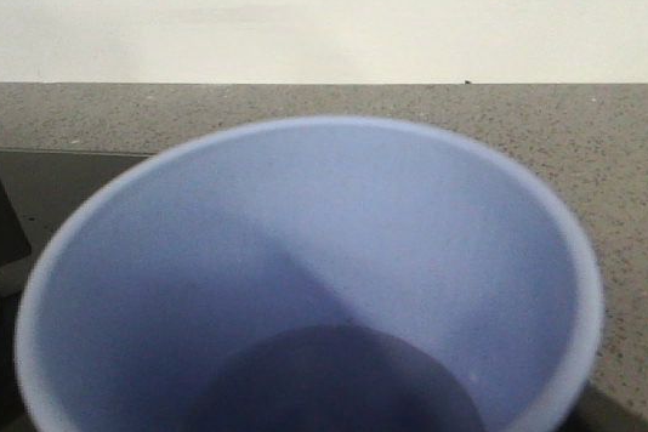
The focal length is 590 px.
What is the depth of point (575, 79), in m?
0.361
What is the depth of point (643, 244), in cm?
23.9
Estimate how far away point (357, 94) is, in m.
0.366
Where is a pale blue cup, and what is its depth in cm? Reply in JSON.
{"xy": [250, 233], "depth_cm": 14.2}
